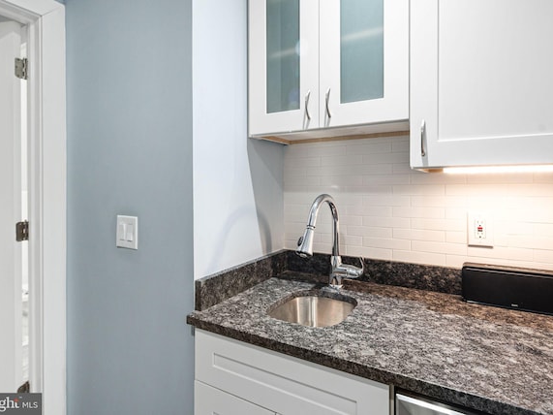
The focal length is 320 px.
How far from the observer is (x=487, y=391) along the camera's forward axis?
26.3 inches

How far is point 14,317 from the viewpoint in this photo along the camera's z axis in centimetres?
142

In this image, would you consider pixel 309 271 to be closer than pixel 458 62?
No

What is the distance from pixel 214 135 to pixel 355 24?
0.63m

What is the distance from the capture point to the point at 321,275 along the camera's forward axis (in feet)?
5.12

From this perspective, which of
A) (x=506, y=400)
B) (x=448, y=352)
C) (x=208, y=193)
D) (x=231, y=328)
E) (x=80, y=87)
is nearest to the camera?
(x=506, y=400)

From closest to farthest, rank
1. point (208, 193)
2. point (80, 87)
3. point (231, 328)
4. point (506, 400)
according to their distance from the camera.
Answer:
point (506, 400) < point (231, 328) < point (208, 193) < point (80, 87)

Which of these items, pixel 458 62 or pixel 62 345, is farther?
pixel 62 345

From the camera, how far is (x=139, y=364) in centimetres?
127

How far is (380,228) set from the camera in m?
1.44

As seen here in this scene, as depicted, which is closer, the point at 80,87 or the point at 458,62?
the point at 458,62

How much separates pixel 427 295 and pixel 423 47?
0.90 m

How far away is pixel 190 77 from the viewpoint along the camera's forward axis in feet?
3.66

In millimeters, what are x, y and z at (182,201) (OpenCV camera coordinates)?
(-326, -22, 1137)

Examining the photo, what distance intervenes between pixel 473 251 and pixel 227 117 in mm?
1101

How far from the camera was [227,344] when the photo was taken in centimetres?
104

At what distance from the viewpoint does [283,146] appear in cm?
167

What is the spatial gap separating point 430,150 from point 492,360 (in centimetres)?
60

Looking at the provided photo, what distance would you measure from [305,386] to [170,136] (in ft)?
3.01

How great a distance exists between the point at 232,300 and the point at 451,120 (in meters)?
0.97

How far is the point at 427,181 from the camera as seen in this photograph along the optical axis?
1328mm

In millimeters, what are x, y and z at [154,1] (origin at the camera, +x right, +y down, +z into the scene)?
(-445, -753, 1198)

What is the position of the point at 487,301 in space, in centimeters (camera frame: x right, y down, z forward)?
(77, 34, 116)
